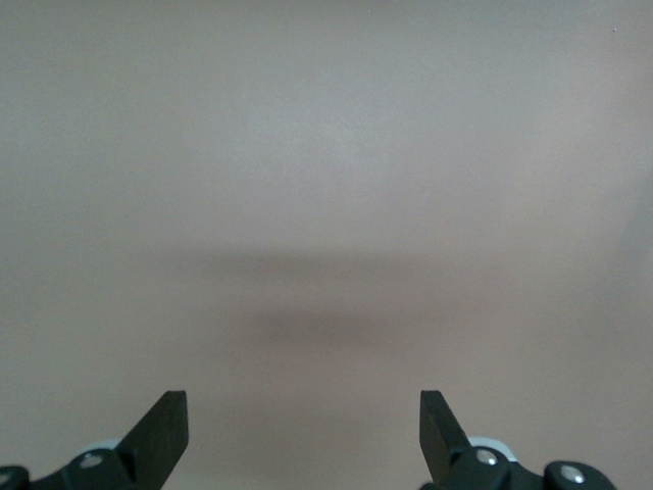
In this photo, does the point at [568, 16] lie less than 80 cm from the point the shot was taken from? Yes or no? Yes.
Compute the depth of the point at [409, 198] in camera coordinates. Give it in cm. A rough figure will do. Approx. 49 cm.
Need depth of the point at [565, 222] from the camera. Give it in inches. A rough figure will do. Approx. 19 in.
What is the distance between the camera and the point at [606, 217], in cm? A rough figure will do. Approx. 49 cm.
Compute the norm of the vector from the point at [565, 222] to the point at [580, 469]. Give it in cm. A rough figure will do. Approx. 46 cm.
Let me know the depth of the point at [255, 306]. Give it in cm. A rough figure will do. Approx. 51 cm.
